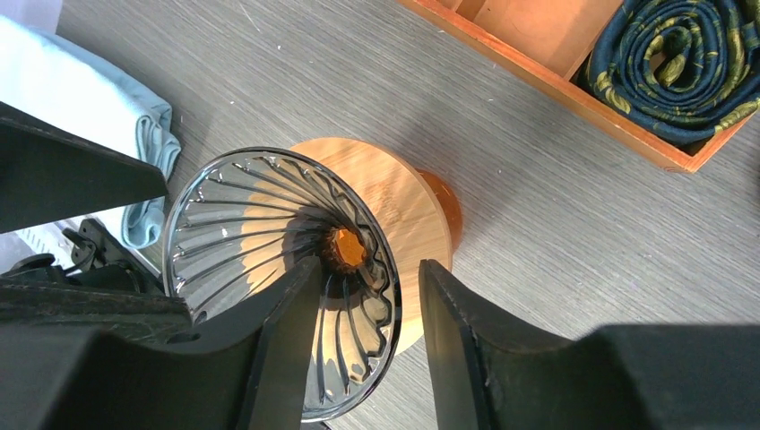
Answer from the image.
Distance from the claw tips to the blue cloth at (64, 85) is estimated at four hundred thirteen millimetres.
